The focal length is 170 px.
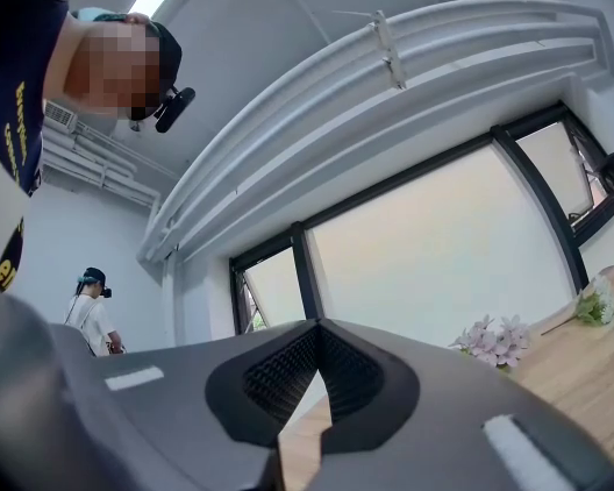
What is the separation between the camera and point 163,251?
1786mm

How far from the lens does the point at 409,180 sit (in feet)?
3.446

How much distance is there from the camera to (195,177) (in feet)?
3.346

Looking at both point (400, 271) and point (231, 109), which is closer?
point (400, 271)

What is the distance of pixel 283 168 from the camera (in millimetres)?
1163

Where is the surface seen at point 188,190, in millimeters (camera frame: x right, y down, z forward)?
(-843, -378, 1102)

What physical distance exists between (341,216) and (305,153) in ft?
1.781

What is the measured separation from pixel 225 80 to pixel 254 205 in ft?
4.774

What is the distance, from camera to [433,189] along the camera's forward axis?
3.159 feet

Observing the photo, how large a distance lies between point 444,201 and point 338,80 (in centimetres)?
94.9

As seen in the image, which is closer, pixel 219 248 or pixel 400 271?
pixel 400 271

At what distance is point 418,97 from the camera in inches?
28.83

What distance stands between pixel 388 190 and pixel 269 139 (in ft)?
2.822

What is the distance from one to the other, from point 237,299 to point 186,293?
72.4 centimetres

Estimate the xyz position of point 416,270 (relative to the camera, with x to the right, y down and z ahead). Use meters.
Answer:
(0.664, 0.160, 0.953)

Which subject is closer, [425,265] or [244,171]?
[425,265]

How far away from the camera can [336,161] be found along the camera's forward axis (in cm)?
103.1

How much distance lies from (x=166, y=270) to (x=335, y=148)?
2239mm

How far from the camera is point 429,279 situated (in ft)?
2.951

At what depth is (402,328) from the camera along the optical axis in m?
0.934

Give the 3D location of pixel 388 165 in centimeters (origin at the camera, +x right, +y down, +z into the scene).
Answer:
(51.5, -50.3, 97.7)
